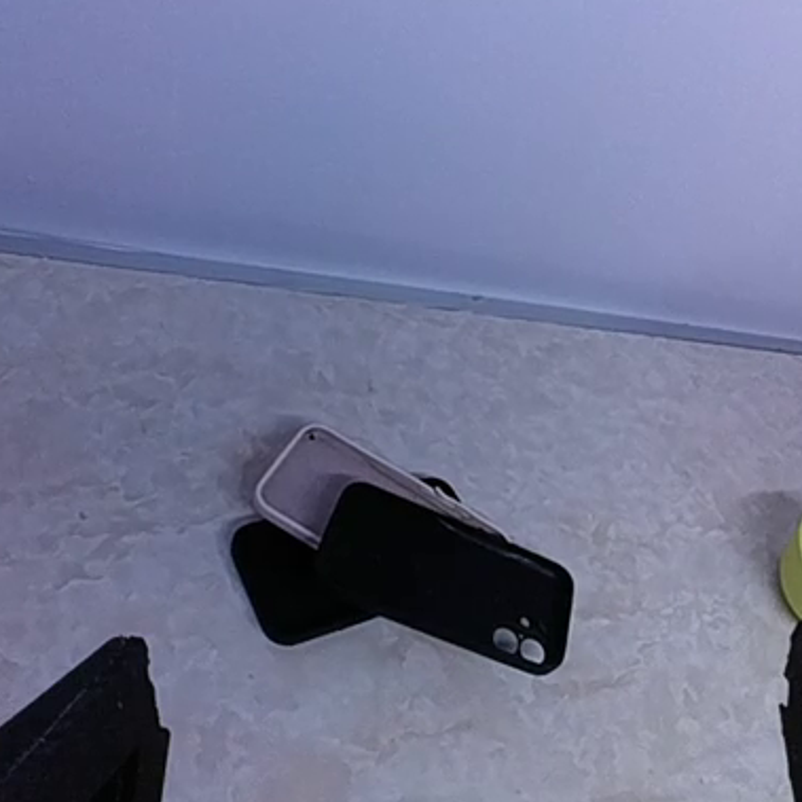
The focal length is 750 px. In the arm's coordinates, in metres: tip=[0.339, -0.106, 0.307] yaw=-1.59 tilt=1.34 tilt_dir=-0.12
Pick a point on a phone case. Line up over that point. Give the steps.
Phone case: pixel (401, 559)
Going straight down, the gripper lands: below the picture
Gap right in the picture ≈ 0.062 m
Gap up in the picture ≈ 0.179 m
Picture right, in the arm's axes = (cos(yaw), sin(yaw)) = (cos(-1.59), sin(-1.59)) = (-0.019, -1.000)
Picture up, in the arm's axes = (-sin(yaw), cos(yaw)) = (1.000, -0.019)
Move = gap right × picture right + gap up × picture up = 0.062 × (-0.019, -1.000) + 0.179 × (1.000, -0.019) = (0.178, -0.065) m
New position = tip + move = (0.339, -0.106) + (0.178, -0.065) = (0.517, -0.171) m
Distance to move = √(0.178² + (-0.065)²) = 0.189 m
Lined up before moving (within 0.02 m)? 0.189 ≥ 0.02, so no
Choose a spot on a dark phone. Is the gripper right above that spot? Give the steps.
Dark phone: pixel (297, 608)
Going straight down, the gripper lands: below the picture
Gap right in the picture ≈ 0.010 m
Gap up in the picture ≈ 0.150 m
Picture right, in the arm's axes = (cos(yaw), sin(yaw)) = (cos(-1.59), sin(-1.59)) = (-0.019, -1.000)
Picture up, in the arm's axes = (-sin(yaw), cos(yaw)) = (1.000, -0.019)
Move = gap right × picture right + gap up × picture up = 0.010 × (-0.019, -1.000) + 0.150 × (1.000, -0.019) = (0.150, -0.013) m
New position = tip + move = (0.339, -0.106) + (0.150, -0.013) = (0.489, -0.119) m
Distance to move = √(0.150² + (-0.013)²) = 0.151 m
Lined up (within 0.02 m)? 0.151 ≥ 0.02, so no
